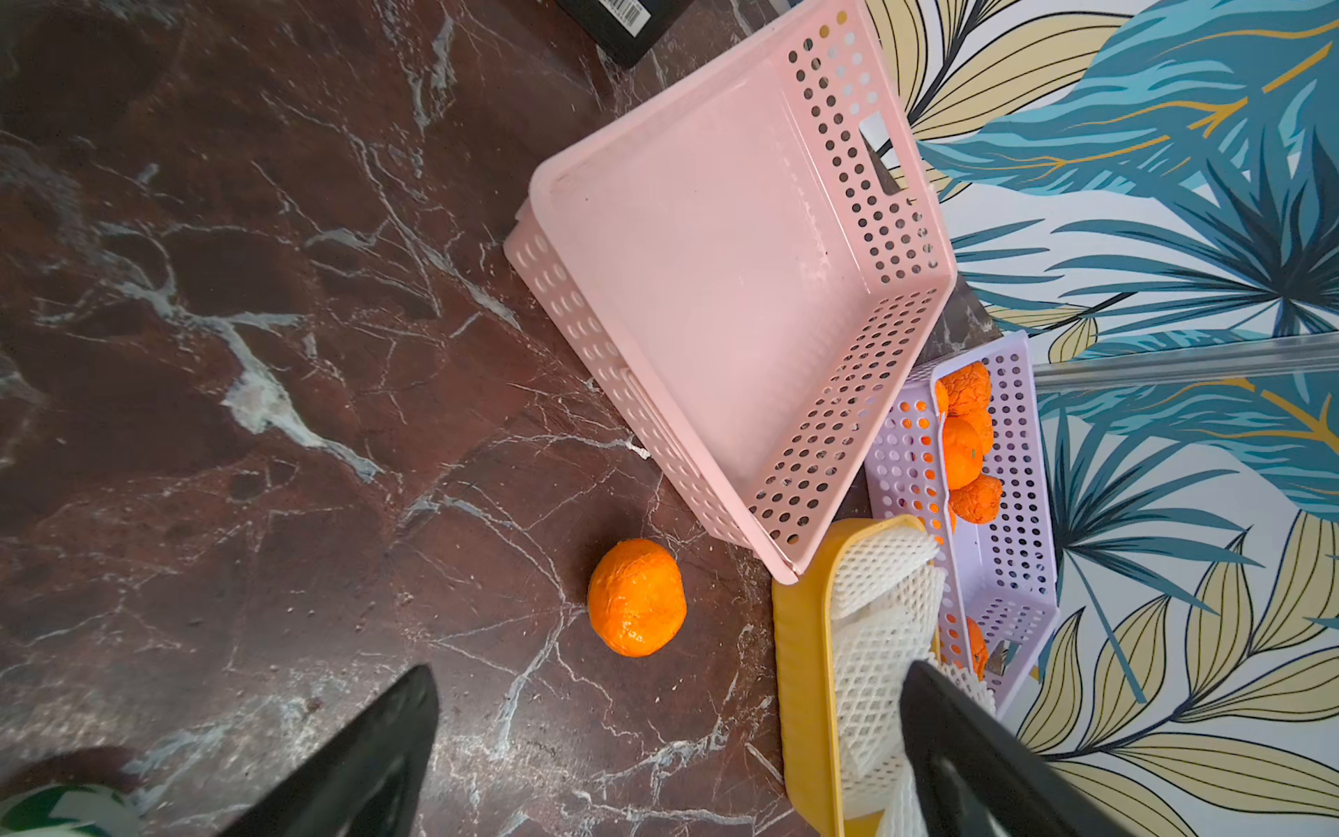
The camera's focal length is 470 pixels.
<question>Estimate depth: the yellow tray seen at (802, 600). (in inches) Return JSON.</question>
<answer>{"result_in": 14.0}</answer>
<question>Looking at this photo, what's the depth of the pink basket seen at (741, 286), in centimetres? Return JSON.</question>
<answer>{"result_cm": 38.3}</answer>
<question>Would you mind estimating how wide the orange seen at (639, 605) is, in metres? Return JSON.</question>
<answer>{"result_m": 0.058}</answer>
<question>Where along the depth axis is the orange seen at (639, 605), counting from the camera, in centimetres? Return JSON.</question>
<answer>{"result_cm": 27.0}</answer>
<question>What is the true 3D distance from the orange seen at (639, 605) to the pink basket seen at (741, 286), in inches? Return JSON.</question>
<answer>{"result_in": 9.6}</answer>
